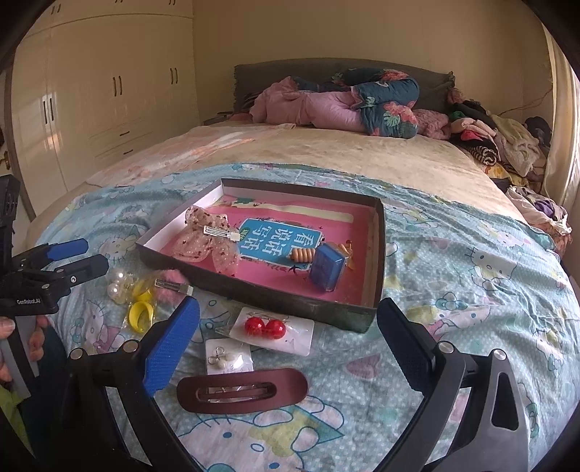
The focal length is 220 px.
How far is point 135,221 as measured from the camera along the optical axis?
0.357 meters

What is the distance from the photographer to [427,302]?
0.663 feet

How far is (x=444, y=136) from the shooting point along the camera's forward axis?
1.207 meters

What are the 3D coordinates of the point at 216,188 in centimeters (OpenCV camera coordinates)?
(-13.8, -9.5, 40.8)

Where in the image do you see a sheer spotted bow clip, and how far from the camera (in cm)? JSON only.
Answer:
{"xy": [210, 243], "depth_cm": 24.5}

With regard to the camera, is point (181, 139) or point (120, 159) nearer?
point (181, 139)

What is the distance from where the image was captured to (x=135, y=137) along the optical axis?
1767 mm

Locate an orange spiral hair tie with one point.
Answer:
[305, 254]

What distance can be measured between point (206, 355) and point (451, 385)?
181 millimetres

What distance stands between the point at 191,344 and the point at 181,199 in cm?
33.5

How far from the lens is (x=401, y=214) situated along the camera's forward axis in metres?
0.366

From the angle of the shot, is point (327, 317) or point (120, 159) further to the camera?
point (120, 159)

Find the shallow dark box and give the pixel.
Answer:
(377, 232)

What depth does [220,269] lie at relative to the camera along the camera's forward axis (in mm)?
240

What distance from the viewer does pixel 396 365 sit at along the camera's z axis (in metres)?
0.155

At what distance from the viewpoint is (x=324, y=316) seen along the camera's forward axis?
0.620 ft

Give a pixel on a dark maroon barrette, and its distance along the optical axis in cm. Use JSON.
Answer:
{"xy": [243, 390], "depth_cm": 13.8}

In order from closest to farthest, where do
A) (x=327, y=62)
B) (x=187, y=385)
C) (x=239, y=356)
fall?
(x=187, y=385), (x=239, y=356), (x=327, y=62)

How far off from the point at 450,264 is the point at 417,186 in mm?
305

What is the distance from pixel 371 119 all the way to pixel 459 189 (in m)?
0.727

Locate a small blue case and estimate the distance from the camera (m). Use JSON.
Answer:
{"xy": [326, 267], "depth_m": 0.218}

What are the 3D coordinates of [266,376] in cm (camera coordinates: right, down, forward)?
(-1.6, 10.4, 14.4)
